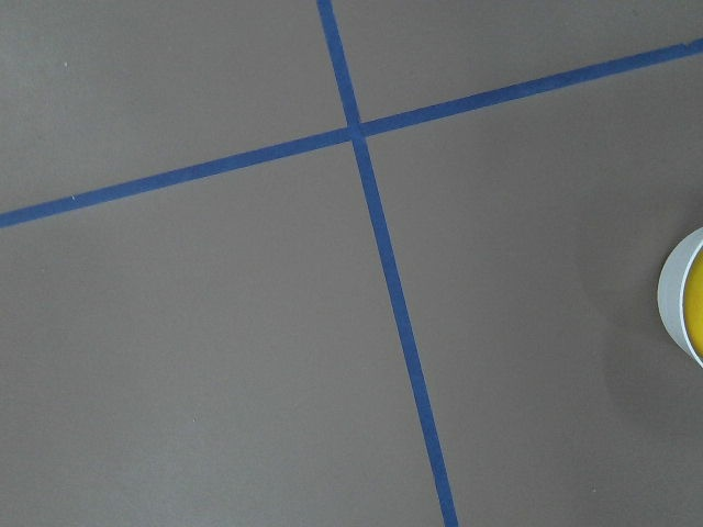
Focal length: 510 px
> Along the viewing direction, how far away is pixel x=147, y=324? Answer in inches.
14.5 in
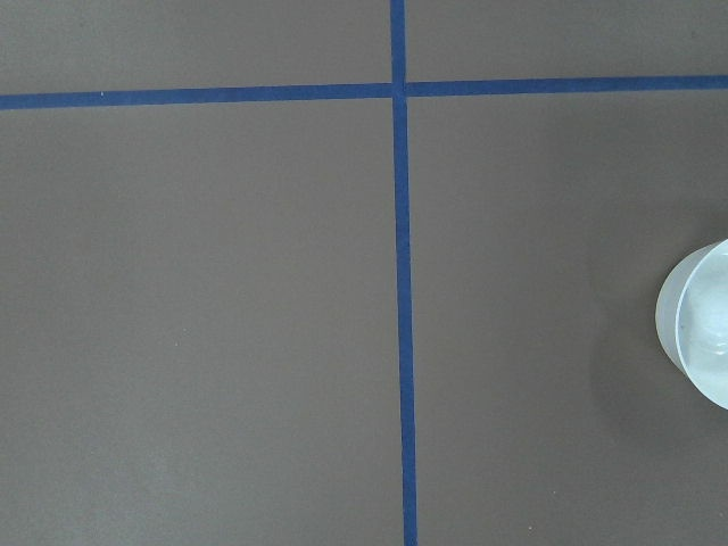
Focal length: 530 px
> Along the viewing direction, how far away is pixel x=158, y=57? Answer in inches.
14.4 in
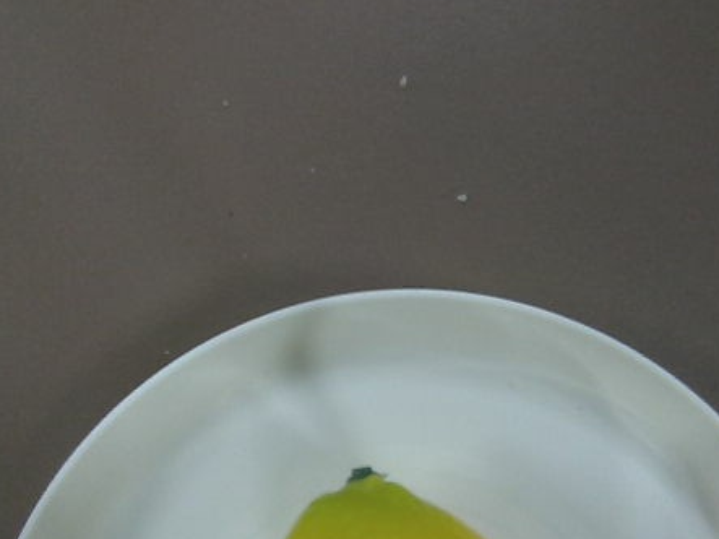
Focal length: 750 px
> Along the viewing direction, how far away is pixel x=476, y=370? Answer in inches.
6.6 in
